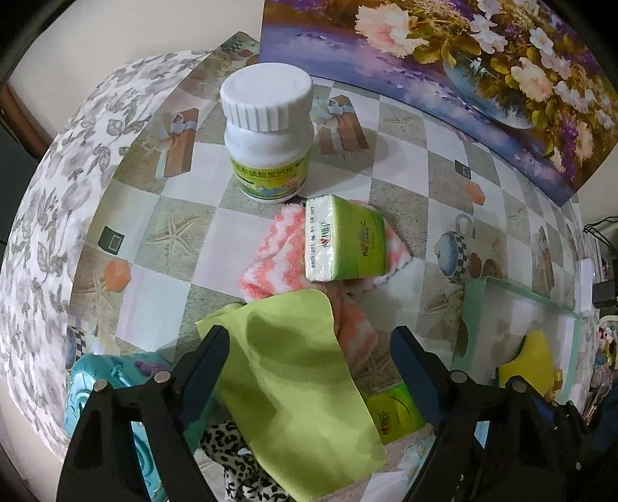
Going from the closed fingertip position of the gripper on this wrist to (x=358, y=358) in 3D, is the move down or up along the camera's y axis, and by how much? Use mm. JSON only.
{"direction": "down", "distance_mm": 26}

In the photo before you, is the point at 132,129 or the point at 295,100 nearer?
the point at 295,100

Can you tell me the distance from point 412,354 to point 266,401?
0.305ft

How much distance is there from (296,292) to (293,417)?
0.259 ft

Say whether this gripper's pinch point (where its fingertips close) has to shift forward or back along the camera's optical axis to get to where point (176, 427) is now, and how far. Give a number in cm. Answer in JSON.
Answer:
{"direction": "back", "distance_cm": 8.3}

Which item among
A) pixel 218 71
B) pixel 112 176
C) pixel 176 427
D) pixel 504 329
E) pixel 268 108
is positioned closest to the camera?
pixel 176 427

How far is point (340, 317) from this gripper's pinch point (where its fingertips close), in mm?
25

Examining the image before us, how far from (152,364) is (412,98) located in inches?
15.26

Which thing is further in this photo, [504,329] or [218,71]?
[218,71]

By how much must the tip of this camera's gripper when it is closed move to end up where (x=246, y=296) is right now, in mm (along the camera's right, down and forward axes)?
(-37, -16, 9)

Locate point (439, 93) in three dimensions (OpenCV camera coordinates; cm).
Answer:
(17.0, -22.1, 21.0)

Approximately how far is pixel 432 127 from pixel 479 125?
0.084 metres

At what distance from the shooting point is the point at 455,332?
0.180 metres

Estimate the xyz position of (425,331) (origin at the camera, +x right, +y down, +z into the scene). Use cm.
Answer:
(9.9, 5.6, 17.8)

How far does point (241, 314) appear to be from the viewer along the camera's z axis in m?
0.137

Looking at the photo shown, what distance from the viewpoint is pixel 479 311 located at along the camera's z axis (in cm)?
15.4

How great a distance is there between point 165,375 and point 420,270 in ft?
0.643

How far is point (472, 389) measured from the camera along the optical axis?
0.201 feet

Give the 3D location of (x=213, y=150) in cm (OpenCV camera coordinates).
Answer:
(-9.2, -11.2, 19.8)

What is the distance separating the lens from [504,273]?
0.198m

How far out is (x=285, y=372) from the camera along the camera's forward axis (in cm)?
11.8

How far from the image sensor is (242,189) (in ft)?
0.569

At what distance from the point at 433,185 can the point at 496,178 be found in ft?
0.426

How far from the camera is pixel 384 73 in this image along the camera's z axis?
21.1 centimetres

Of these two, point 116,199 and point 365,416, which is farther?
point 116,199

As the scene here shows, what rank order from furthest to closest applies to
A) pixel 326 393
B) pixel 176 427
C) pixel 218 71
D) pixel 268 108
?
pixel 218 71 > pixel 326 393 > pixel 268 108 > pixel 176 427

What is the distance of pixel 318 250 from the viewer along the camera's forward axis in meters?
0.128
